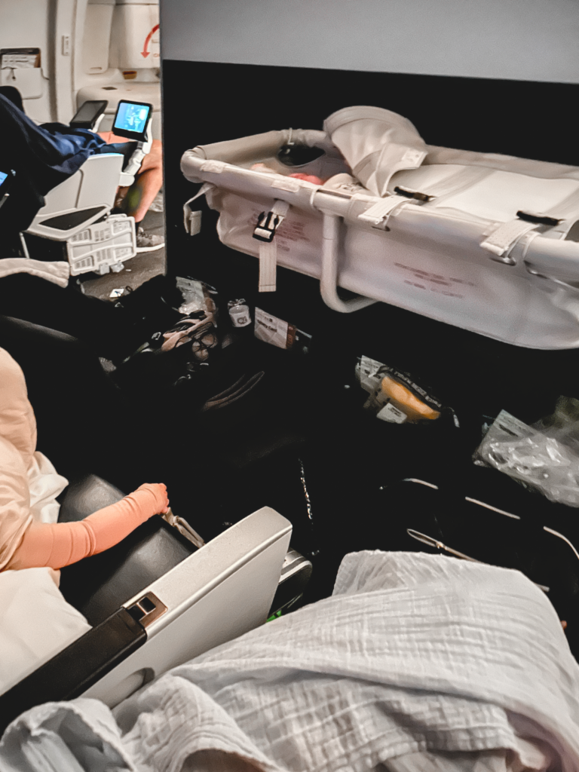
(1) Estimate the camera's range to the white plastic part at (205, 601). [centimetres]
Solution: 82.5 centimetres.
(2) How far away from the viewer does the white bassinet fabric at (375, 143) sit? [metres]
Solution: 1.129 metres.
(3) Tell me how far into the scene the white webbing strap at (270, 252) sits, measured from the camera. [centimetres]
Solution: 120.2 centimetres.
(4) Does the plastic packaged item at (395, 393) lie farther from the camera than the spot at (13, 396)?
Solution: Yes.
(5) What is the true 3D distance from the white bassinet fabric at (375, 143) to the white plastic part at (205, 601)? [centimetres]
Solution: 80.4 centimetres.
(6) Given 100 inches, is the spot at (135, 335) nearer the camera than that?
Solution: Yes.
